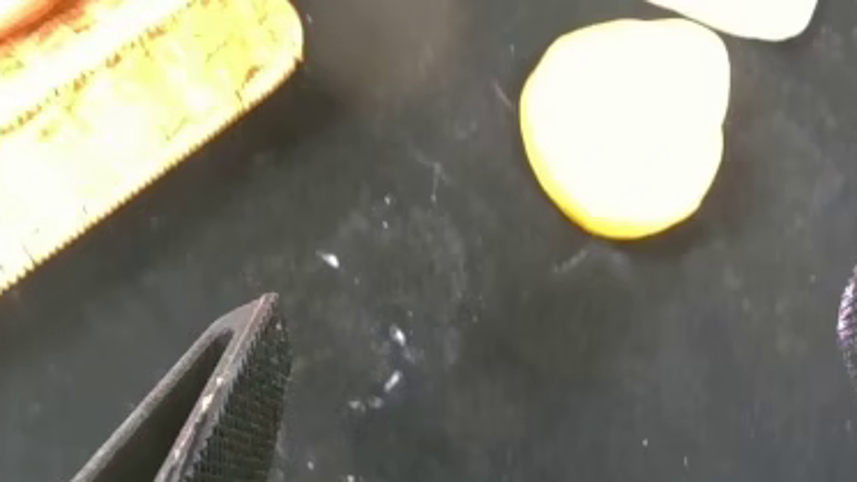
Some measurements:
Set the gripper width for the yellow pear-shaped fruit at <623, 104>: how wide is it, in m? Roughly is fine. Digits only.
0.07
